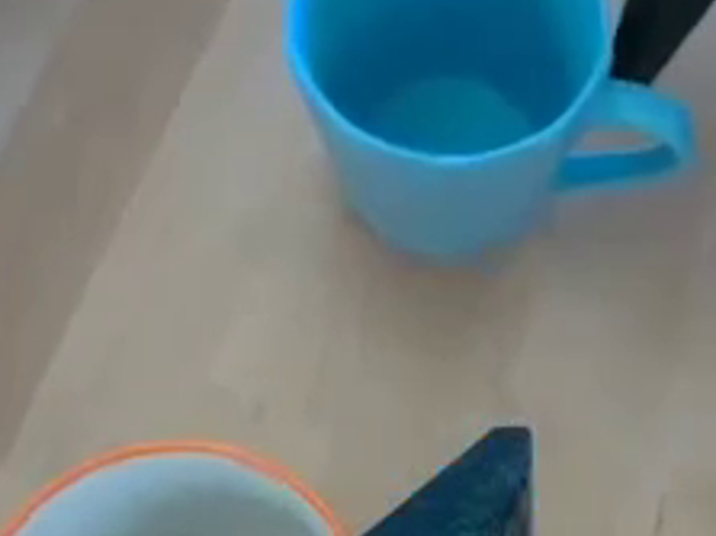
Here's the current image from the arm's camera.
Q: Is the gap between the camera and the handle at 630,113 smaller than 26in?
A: yes
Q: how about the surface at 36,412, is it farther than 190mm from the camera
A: yes
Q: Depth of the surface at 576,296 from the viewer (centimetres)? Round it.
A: around 35cm
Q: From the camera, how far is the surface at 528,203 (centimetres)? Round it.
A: around 32cm
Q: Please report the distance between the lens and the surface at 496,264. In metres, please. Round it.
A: around 0.36m
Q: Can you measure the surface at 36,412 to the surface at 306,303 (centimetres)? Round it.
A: around 9cm
